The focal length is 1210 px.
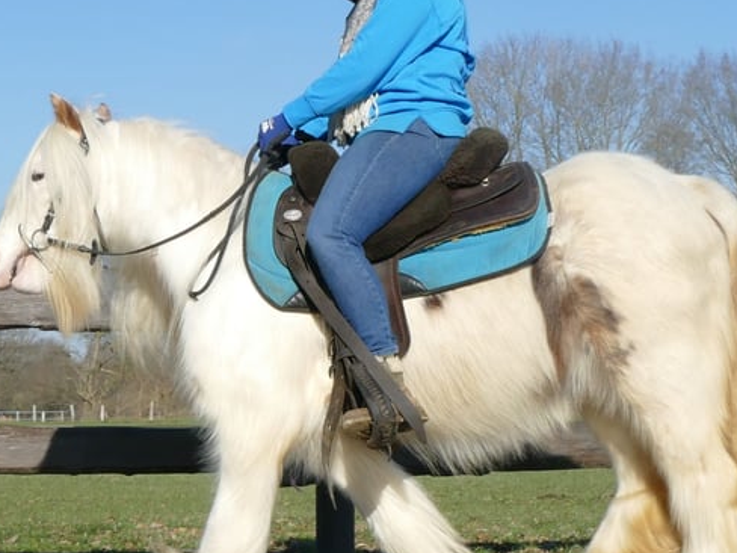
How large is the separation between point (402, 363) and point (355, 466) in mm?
525

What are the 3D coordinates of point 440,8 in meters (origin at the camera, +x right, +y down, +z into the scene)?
(0.30, -1.13, 5.15)

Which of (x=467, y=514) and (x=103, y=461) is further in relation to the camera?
(x=467, y=514)

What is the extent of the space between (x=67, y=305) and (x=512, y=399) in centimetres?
210

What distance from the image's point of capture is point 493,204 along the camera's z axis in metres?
5.08

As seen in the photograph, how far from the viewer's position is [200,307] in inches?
202

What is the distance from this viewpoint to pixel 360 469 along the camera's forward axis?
5184 millimetres

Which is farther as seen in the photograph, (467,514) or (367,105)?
(467,514)

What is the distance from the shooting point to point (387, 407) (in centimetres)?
483

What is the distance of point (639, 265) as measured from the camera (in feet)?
16.2

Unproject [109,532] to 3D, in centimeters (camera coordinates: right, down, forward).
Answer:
(-283, 280, 1315)

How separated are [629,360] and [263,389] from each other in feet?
4.85

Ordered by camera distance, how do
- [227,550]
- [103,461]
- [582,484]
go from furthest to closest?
[582,484], [103,461], [227,550]

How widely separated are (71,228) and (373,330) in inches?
61.5

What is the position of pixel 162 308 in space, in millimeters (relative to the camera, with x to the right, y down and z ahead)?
(-961, 152, 5653)

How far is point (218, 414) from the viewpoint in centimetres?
492

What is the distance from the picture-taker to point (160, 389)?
6.15 meters

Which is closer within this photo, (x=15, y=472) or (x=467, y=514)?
(x=15, y=472)

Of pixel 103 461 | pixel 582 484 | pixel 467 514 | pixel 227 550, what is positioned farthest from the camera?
pixel 582 484

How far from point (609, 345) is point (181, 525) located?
1025 cm

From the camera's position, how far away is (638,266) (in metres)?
4.93

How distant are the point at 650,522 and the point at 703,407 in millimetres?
608

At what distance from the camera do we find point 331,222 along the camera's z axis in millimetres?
4924
